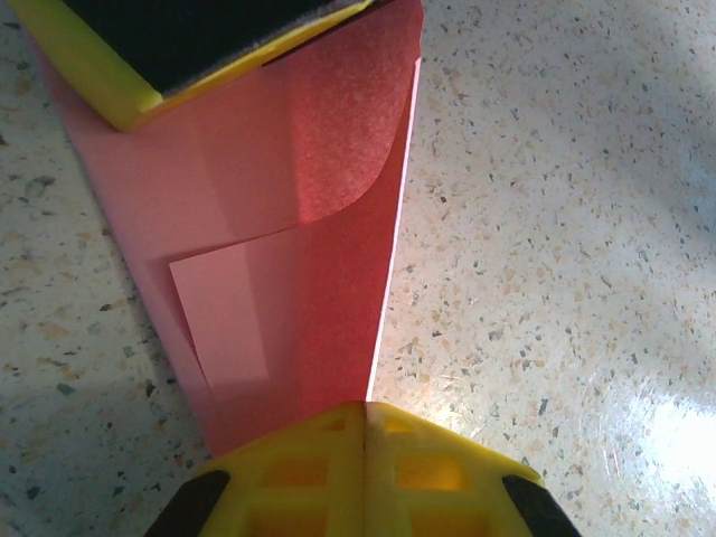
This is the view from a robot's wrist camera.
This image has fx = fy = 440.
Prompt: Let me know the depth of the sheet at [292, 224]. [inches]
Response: I'd estimate 4.4 in.

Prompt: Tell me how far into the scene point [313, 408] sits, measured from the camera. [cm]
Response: 10.4 cm, roughly.

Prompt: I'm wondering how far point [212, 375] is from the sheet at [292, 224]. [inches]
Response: That's roughly 1.6 in.

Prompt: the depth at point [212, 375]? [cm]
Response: Somewhere near 9.7 cm.

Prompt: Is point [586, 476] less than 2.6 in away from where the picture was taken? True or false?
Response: False

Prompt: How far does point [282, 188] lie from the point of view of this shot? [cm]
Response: 11.1 cm, roughly.

